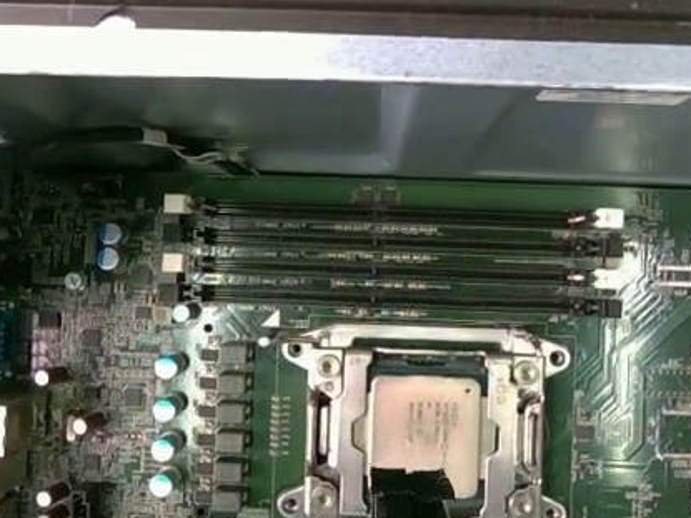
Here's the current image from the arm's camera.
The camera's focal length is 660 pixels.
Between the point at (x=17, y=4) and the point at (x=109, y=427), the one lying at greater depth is the point at (x=109, y=427).
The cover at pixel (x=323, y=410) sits 23.5 centimeters from the camera.
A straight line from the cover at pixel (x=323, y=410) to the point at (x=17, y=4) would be 17.3 centimeters long.
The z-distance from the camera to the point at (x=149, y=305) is 24.3 centimeters.
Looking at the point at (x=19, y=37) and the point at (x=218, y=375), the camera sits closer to the point at (x=19, y=37).
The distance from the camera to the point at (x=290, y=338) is 23.9 centimeters.
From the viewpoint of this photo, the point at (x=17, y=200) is 24.6 centimeters away.
